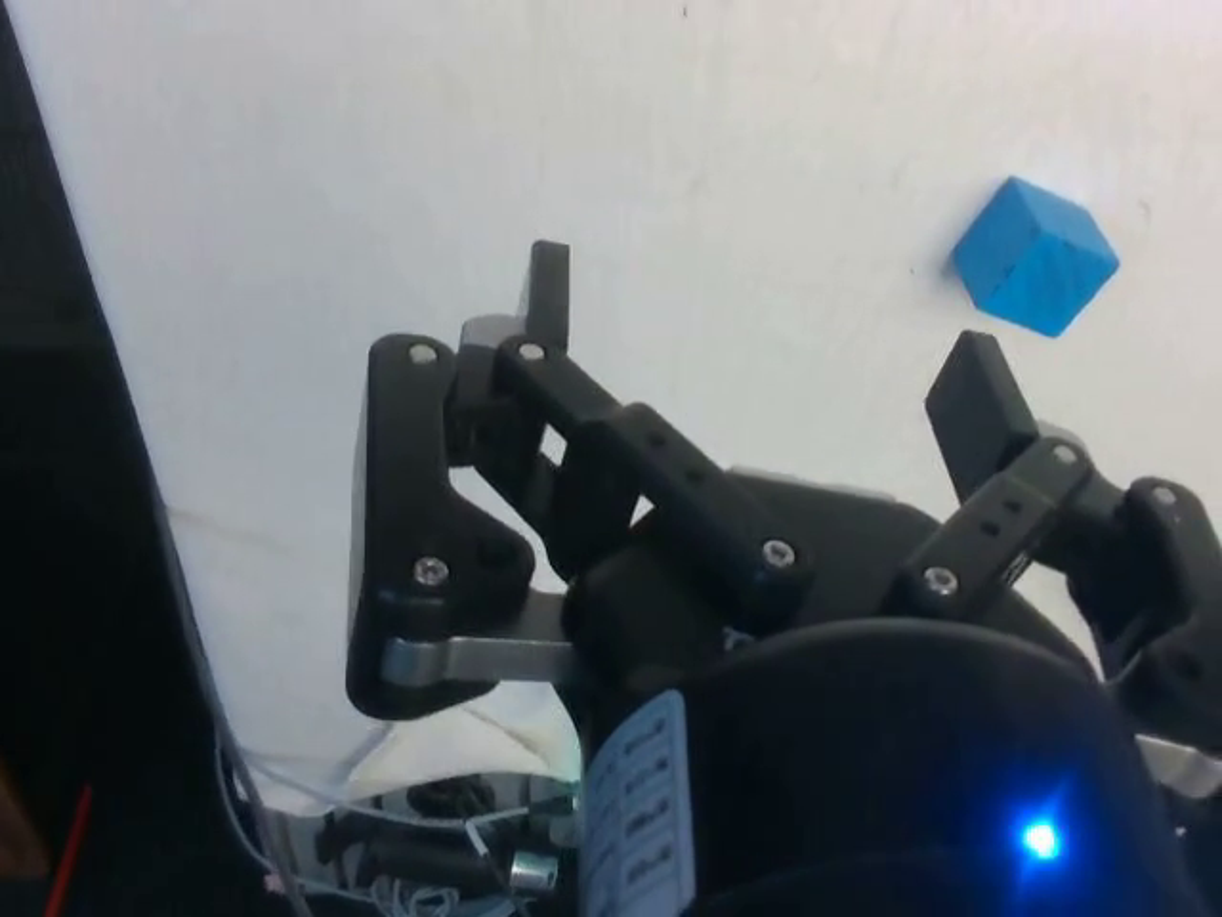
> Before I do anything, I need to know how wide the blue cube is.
2.7 inches.
